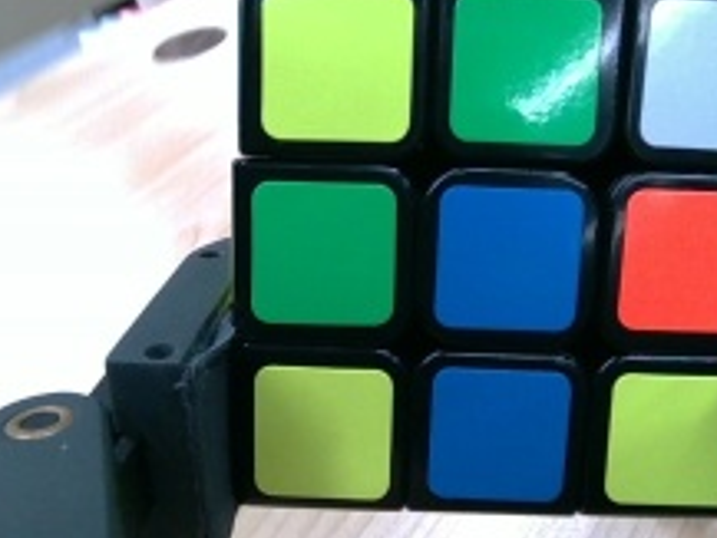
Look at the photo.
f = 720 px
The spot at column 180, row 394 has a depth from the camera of 7 cm.
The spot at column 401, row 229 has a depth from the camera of 8 cm.
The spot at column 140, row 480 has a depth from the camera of 8 cm.
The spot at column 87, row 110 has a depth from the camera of 41 cm.
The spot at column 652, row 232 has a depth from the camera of 8 cm.
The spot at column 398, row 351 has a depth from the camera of 8 cm.
